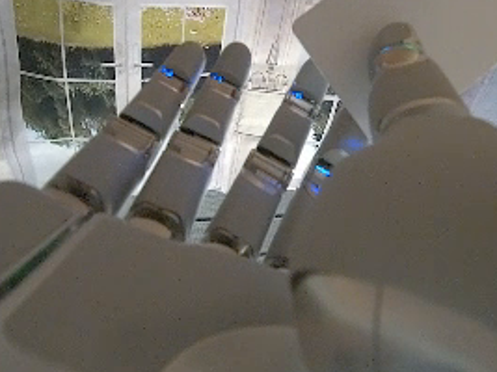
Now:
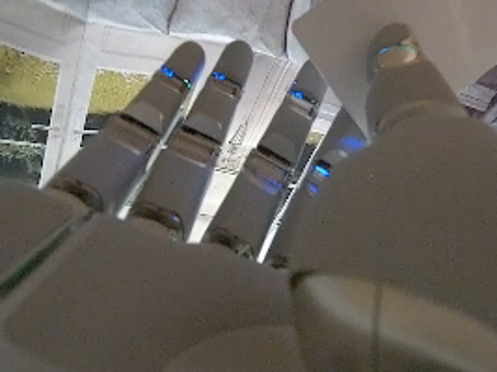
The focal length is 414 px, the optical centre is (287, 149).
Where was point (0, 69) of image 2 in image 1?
[71, 19]
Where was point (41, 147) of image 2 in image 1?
[112, 83]
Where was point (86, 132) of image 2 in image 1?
[144, 66]
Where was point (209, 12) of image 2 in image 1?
out of view
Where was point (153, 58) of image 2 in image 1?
out of view
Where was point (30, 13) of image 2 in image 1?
out of view
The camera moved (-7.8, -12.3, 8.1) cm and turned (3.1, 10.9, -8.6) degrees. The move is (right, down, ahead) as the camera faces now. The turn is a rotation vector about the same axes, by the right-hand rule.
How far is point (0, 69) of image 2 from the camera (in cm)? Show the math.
Same point in image 1: (71, 19)
Lens distortion: small, but non-square pixels can throw off triangulation
Depth ≈ 50.7 cm
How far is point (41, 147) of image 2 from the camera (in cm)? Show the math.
Same point in image 1: (112, 83)
Lens distortion: small, but non-square pixels can throw off triangulation
Depth ≈ 58.5 cm
